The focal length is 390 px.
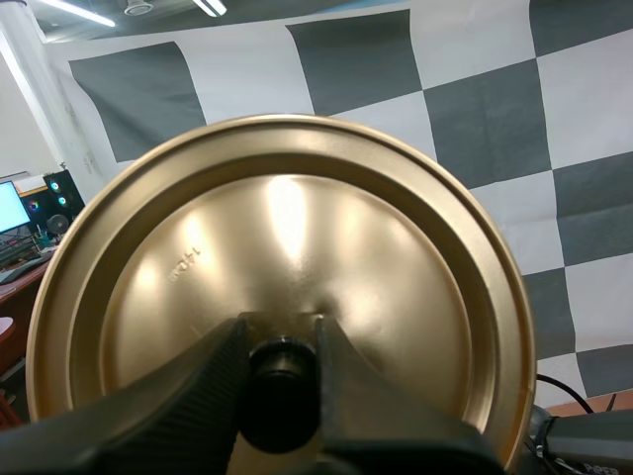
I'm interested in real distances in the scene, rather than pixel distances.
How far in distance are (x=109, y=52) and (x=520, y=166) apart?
2.045ft

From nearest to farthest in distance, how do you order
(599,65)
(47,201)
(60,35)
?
(599,65)
(60,35)
(47,201)

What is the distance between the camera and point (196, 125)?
1.871 feet

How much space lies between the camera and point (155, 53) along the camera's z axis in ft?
1.81

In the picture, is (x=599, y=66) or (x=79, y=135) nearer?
(x=599, y=66)

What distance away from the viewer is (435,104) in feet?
1.80

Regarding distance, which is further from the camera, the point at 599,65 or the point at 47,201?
the point at 47,201

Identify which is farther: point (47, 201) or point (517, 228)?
point (47, 201)

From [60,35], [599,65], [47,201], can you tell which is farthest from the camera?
[47,201]

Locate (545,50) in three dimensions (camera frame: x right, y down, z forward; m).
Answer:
(0.302, -0.253, 0.518)

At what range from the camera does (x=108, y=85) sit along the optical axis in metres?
0.56

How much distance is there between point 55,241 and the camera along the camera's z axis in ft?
11.14

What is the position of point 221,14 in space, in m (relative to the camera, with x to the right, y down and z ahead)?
(-0.145, -0.314, 0.538)

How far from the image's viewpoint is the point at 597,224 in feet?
1.87

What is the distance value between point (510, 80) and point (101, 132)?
600 mm

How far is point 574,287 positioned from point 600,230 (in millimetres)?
97

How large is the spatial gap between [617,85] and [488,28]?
7.52 inches

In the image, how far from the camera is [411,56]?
0.54m

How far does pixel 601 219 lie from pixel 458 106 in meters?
0.27

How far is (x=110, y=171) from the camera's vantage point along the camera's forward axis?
585mm

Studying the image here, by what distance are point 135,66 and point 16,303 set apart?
8.827ft

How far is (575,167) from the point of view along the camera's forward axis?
550 millimetres

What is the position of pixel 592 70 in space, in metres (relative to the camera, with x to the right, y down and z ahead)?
(0.365, -0.225, 0.516)
